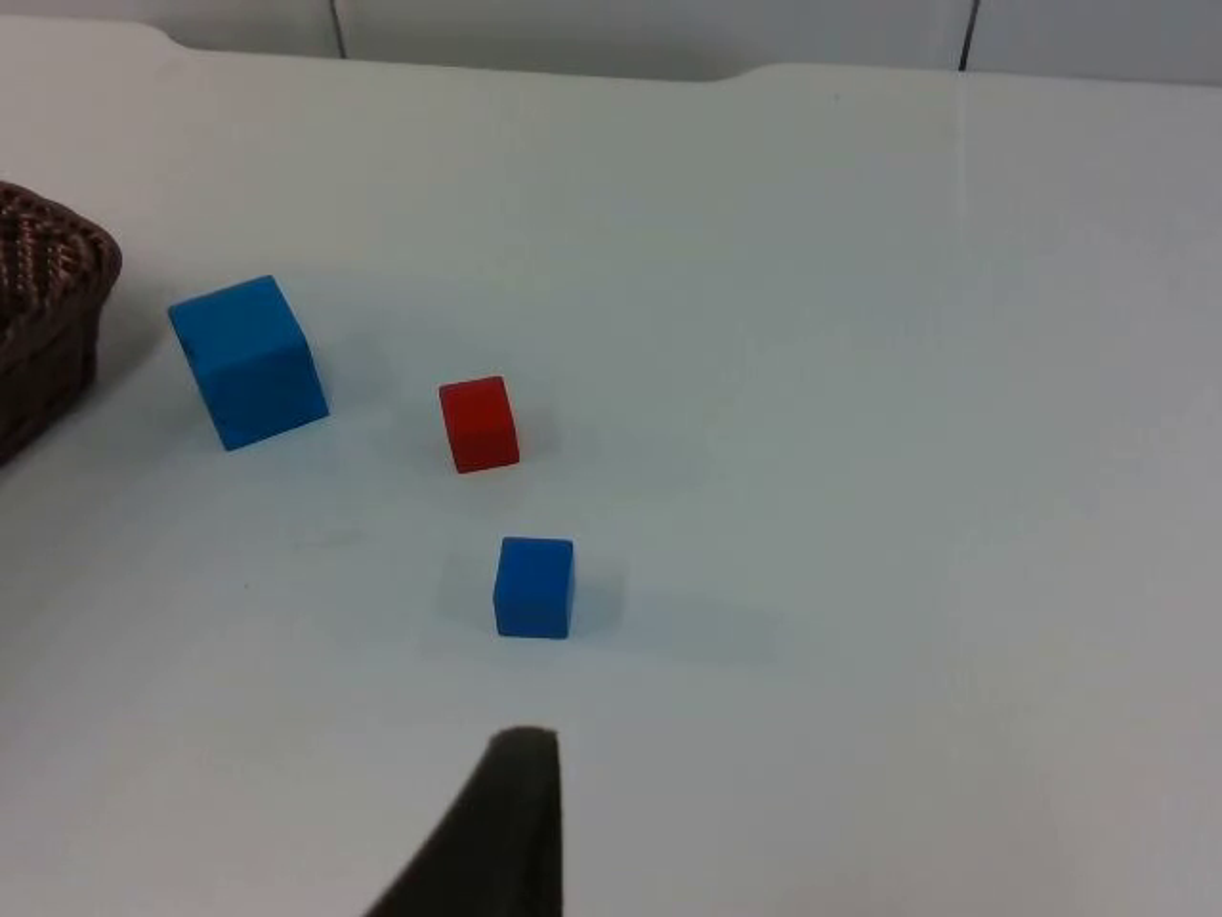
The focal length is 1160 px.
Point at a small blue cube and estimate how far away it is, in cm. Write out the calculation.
Position in the image: (533, 583)
Edge pixels: (533, 537), (533, 637)
Size in pixels = 637 - 537 = 100 px
Real size: about 3.9 cm
Depth = focal length * real size / size in pixels = 1160 * 3.9 / 100 = 45.2 cm
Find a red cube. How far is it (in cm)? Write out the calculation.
Position in the image: (476, 421)
Edge pixels: (470, 380), (489, 468)
Size in pixels = sqrt((489 - 470)^2 + (468 - 380)^2) = 90 px
Real size: about 4.0 cm
Depth = focal length * real size / size in pixels = 1160 * 4.0 / 90 = 51.6 cm
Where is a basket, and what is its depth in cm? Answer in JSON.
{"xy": [48, 316], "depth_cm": 48.6}
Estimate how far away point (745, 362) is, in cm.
56.0
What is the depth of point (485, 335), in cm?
57.6
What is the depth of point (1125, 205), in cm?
63.0
